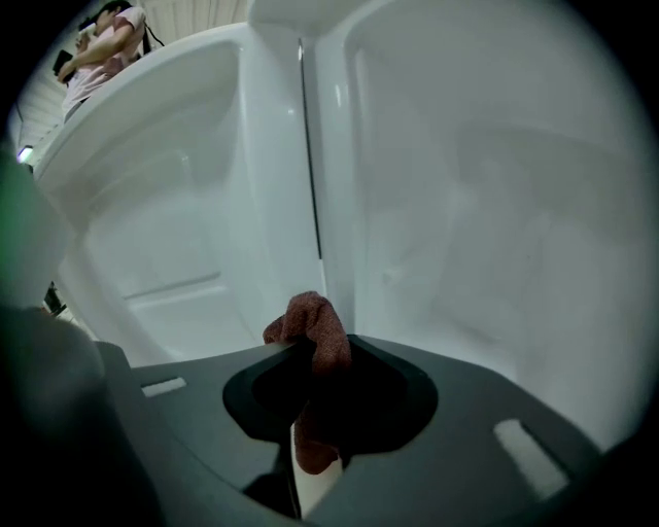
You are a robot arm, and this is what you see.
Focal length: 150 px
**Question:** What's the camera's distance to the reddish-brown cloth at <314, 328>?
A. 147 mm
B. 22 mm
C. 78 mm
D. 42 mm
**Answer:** C.

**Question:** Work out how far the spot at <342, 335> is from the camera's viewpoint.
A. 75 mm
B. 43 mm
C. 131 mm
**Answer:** A.

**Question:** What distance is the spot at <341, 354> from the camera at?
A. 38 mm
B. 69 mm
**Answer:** B.

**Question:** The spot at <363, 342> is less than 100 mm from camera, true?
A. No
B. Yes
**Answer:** B.

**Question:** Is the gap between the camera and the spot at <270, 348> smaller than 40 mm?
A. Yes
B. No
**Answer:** B.

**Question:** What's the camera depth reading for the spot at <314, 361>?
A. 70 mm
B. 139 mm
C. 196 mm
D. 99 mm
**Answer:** A.

